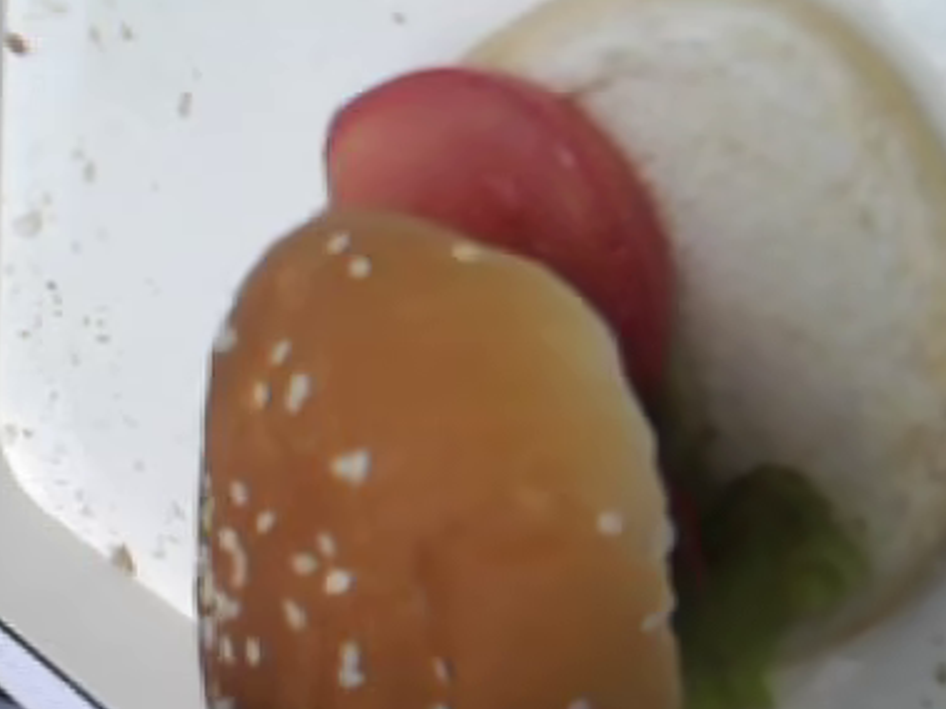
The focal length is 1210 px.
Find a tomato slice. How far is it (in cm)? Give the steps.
Position in the image: (490, 156)
Endpoints: (365, 94), (672, 295)
Size in the image = sqrt((672 - 365)^2 + (295 - 94)^2) = 367 px
True size: about 4.7 cm
Depth = focal length * true size / size in the image = 1210 * 4.7 / 367 = 15.5 cm
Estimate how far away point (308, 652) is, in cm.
10.6
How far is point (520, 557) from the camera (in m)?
0.10
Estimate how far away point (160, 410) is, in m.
0.23
